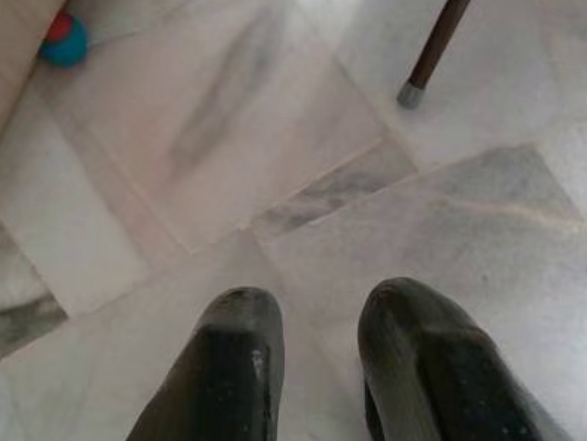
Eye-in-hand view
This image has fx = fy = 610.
[request] I'd like the distance from the camera to the floor seen at (248, 103). In mm, please. Tell me briefly.
[reply] 737 millimeters or so.
[request] I'd like the distance from the camera to the point at (358, 258). In mm, please. Tell me briefly.
[reply] 688 millimeters or so.
[request] I'd like the distance from the camera to the point at (359, 423). In mm, please. Tell me briefly.
[reply] 652 millimeters or so.
[request] I'd like the distance from the camera to the point at (525, 45). In mm, please. Tell me briefly.
[reply] 722 millimeters or so.
[request] I'd like the distance from the camera to the point at (580, 307). In mm, please. Tell me briefly.
[reply] 662 millimeters or so.
[request] I'd like the distance from the camera to the point at (288, 297). In mm, please. Tell me briefly.
[reply] 687 millimeters or so.
[request] What distance is the point at (429, 231) from the camera at? In mm, please. Tell me briefly.
[reply] Approximately 688 millimeters.
